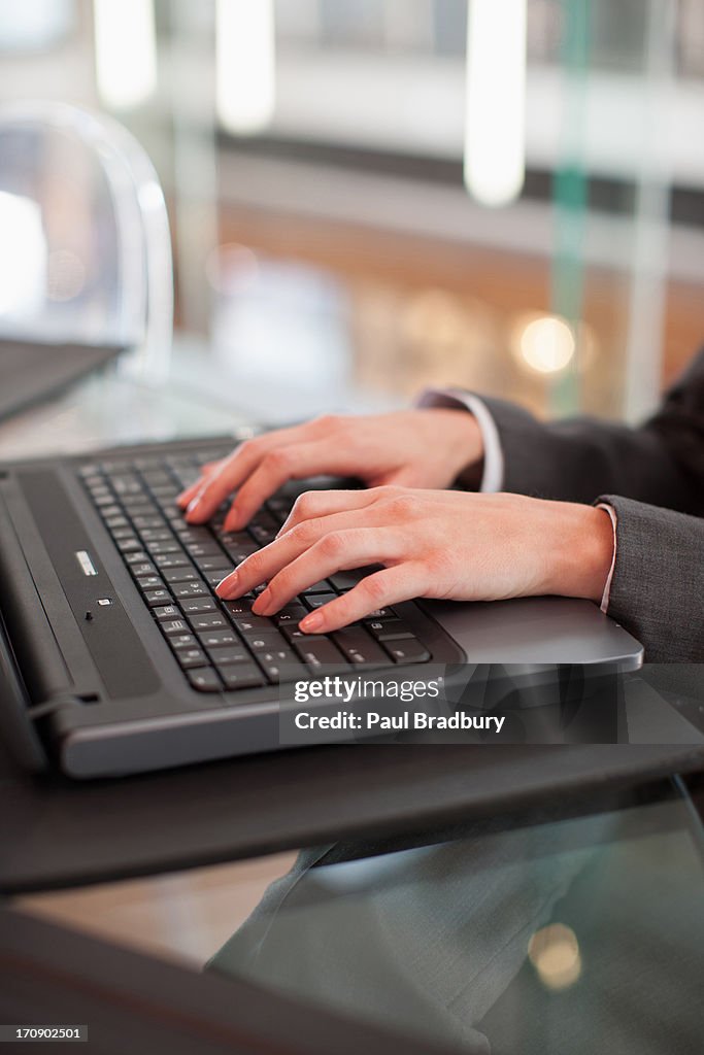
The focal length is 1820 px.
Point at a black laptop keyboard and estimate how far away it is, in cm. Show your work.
Position in the image: (206, 562)
Endpoints: (79, 473), (414, 662)
Size in pixels = sqrt((414 - 79)^2 + (662 - 473)^2) = 385 px
Physical size: about 18.5 cm
Depth = focal length * physical size / size in pixels = 1820 * 18.5 / 385 = 87.5 cm
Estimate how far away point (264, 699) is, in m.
0.78
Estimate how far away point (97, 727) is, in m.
0.75
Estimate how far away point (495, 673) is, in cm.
81.2
